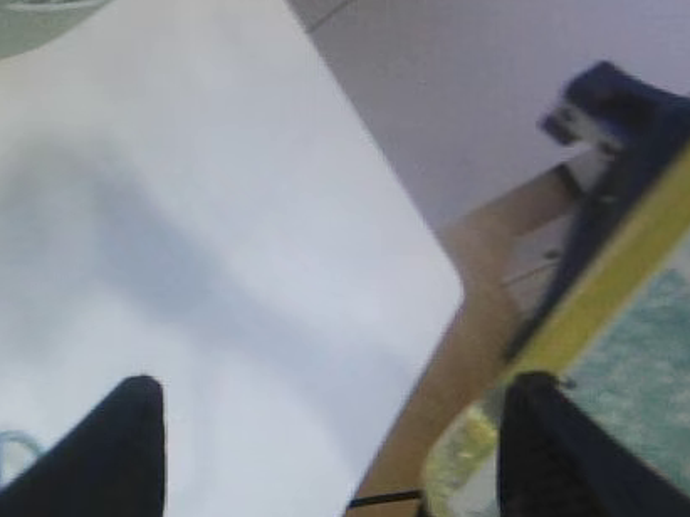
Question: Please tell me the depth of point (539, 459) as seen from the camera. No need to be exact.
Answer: 10 centimetres

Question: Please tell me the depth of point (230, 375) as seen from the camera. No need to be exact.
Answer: 49 centimetres

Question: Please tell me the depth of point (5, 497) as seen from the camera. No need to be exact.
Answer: 9 centimetres

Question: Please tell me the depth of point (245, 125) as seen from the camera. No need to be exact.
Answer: 62 centimetres

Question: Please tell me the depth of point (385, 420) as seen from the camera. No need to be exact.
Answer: 60 centimetres

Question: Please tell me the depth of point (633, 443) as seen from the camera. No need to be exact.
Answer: 17 centimetres

